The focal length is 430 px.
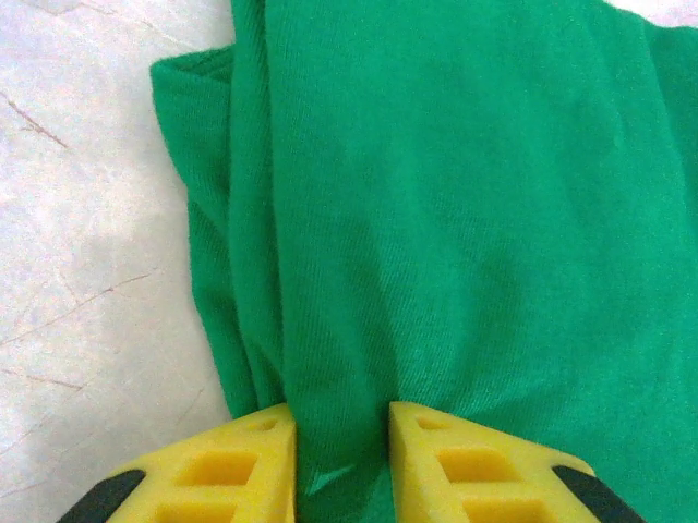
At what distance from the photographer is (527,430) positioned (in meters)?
0.107

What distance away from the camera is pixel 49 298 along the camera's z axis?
79mm

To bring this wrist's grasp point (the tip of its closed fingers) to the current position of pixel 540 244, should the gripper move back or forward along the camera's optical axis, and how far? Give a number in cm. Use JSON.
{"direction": "forward", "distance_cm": 1.9}

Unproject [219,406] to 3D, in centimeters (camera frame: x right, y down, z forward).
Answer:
(-2.6, 3.0, 9.0)

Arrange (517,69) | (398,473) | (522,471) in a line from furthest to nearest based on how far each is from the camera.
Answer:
1. (517,69)
2. (398,473)
3. (522,471)

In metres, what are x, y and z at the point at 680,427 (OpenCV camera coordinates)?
(0.106, 0.052, 0.134)

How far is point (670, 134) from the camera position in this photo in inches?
5.39

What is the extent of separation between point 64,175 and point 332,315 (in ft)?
0.187

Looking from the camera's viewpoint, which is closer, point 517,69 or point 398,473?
point 398,473

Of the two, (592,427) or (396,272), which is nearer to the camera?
(396,272)

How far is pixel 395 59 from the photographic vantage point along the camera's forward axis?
9.8 centimetres

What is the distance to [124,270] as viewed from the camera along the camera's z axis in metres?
0.083

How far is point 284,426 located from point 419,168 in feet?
0.208

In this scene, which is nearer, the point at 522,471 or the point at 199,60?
the point at 522,471

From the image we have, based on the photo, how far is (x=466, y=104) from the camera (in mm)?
107

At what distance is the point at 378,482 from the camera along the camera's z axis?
0.088 m

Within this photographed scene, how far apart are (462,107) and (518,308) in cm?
5.2

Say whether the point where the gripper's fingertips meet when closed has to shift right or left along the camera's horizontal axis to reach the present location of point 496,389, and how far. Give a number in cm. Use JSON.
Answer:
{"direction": "right", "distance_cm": 3.6}

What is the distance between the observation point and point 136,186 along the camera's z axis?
84 millimetres

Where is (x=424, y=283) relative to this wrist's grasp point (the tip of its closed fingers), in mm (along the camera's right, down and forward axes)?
(17, -31, 1)

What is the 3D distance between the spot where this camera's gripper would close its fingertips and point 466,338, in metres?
0.034

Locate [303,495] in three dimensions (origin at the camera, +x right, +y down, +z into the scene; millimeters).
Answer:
(-7, 44, 81)

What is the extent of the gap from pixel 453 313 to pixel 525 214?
35mm

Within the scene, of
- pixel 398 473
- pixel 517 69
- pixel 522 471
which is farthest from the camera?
pixel 517 69

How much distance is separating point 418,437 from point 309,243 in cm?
4.0

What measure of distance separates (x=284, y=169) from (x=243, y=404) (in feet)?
0.160

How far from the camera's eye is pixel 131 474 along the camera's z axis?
0.204 ft
